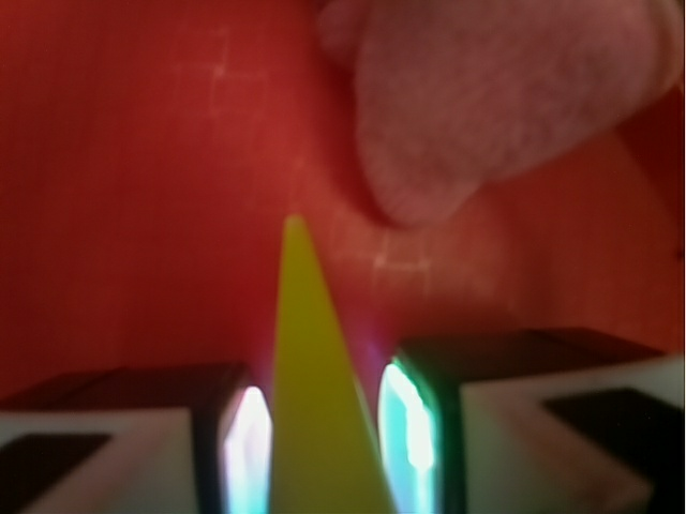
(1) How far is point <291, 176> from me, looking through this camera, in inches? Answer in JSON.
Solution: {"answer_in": 2.7}
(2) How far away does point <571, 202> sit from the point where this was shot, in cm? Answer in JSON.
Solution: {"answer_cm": 7.0}
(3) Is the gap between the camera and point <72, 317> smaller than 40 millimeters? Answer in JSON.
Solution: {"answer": false}
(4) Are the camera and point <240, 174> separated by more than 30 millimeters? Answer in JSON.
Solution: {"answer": true}
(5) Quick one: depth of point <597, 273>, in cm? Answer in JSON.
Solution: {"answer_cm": 7.1}
